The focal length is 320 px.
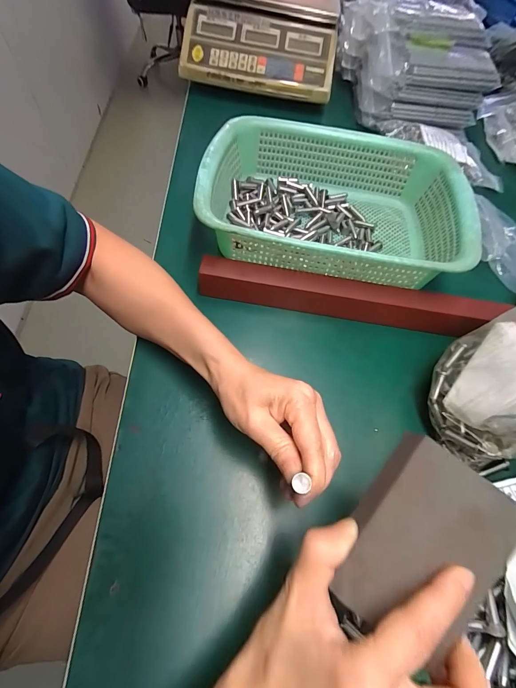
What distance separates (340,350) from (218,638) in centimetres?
26.9

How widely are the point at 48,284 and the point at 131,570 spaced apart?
234 millimetres

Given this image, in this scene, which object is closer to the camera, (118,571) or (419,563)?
(419,563)

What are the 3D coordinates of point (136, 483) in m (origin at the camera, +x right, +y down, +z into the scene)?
(-0.098, 0.113, 0.257)

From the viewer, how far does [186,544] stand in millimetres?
240

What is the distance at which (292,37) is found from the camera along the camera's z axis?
53.3cm

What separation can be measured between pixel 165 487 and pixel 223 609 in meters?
0.093

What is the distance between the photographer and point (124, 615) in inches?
8.63

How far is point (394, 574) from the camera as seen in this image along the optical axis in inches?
6.54

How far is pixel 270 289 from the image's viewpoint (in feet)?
1.088

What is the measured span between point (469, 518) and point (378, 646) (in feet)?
0.251

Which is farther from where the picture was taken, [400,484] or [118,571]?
[118,571]

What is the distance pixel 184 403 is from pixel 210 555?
0.401ft

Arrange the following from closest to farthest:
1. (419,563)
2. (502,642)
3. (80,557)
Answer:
(419,563) < (502,642) < (80,557)

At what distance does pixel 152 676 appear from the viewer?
8.11 inches

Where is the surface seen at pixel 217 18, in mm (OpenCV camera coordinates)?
(-66, -532, 520)

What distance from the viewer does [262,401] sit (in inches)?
8.83

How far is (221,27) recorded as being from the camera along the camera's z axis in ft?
1.719

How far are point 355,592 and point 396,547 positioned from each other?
31 mm

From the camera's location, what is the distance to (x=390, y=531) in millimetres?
172

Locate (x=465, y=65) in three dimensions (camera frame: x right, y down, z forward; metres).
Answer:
(0.325, -0.436, 0.499)

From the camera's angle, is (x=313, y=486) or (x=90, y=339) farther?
(x=90, y=339)

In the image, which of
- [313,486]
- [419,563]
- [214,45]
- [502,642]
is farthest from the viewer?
[214,45]
